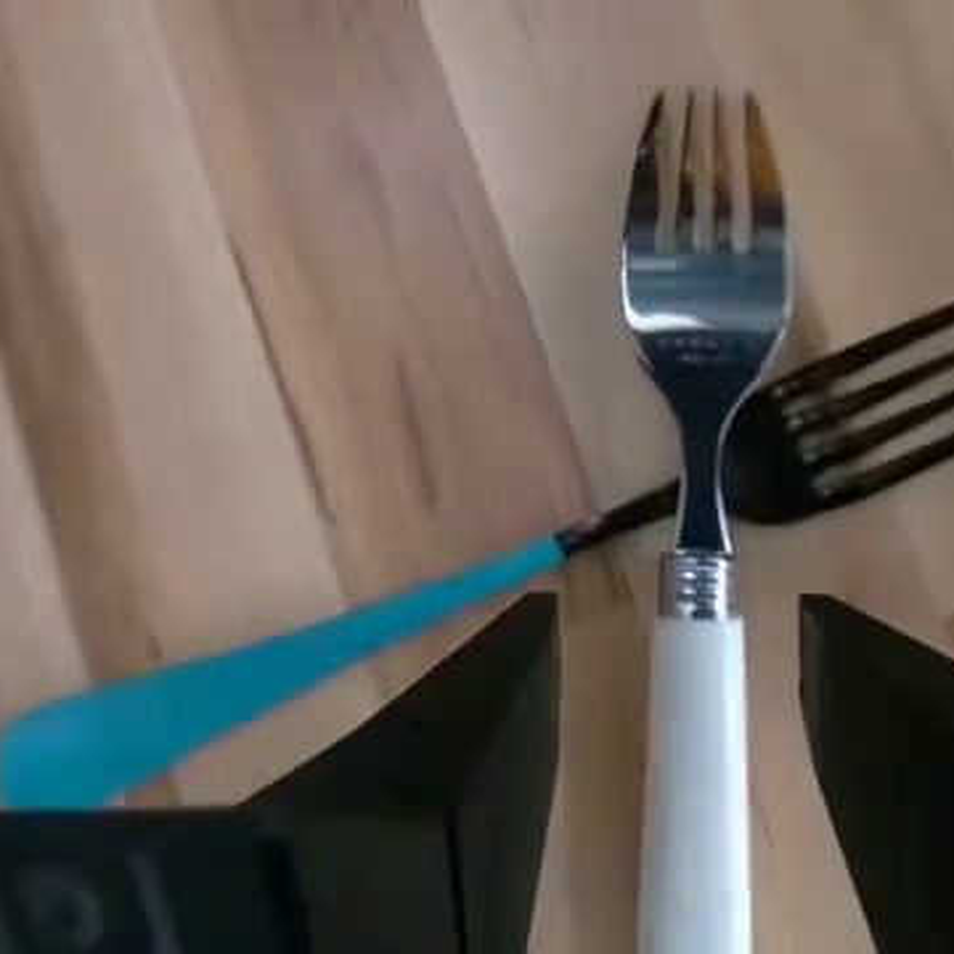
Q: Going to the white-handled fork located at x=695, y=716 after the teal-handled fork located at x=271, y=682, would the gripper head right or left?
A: right
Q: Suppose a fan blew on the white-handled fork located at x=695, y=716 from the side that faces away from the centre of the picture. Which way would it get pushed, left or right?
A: left
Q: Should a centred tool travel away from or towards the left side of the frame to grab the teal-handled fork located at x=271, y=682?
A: towards
